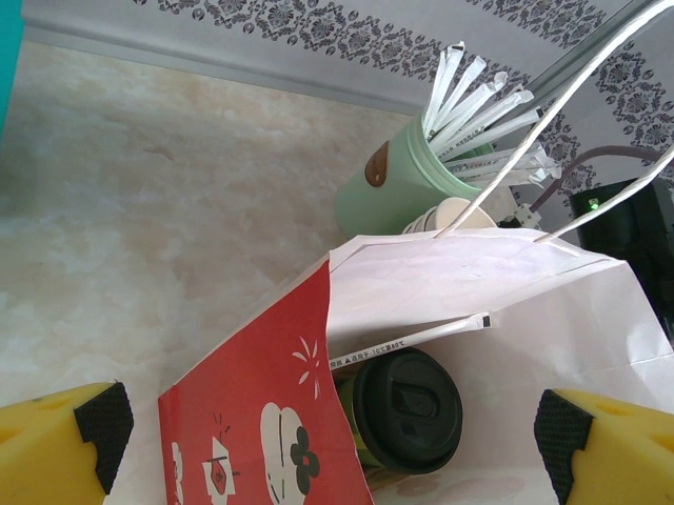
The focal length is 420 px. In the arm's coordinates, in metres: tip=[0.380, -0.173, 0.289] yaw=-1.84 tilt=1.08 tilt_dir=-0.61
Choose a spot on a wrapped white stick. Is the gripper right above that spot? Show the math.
Wrapped white stick: at (421, 335)
Spot straight below the gripper: (131, 464)
Gap right in the picture ≈ 0.158 m
Gap up in the picture ≈ 0.085 m
Picture right, in the arm's axes = (cos(yaw), sin(yaw)) = (cos(-1.84), sin(-1.84)) = (-0.266, -0.964)
Picture up, in the arm's axes = (-sin(yaw), cos(yaw)) = (0.964, -0.266)
Move = gap right × picture right + gap up × picture up = 0.158 × (-0.266, -0.964) + 0.085 × (0.964, -0.266) = (0.040, -0.175) m
Target = tip + move = (0.380, -0.173) + (0.040, -0.175) = (0.420, -0.348) m
Length of the move = √(0.040² + (-0.175)²) = 0.180 m
Lined up (within 0.02 m)? 0.180 ≥ 0.02, so no
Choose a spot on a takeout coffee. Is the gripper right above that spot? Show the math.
Takeout coffee: at (405, 410)
Spot straight below the gripper: (131, 464)
Gap right in the picture ≈ 0.147 m
Gap up in the picture ≈ 0.032 m
Picture right, in the arm's axes = (cos(yaw), sin(yaw)) = (cos(-1.84), sin(-1.84)) = (-0.266, -0.964)
Picture up, in the arm's axes = (-sin(yaw), cos(yaw)) = (0.964, -0.266)
Move = gap right × picture right + gap up × picture up = 0.147 × (-0.266, -0.964) + 0.032 × (0.964, -0.266) = (-0.008, -0.150) m
Target = tip + move = (0.380, -0.173) + (-0.008, -0.150) = (0.372, -0.323) m
Length of the move = √((-0.008)² + (-0.150)²) = 0.150 m
Lined up (within 0.02 m)? 0.150 ≥ 0.02, so no
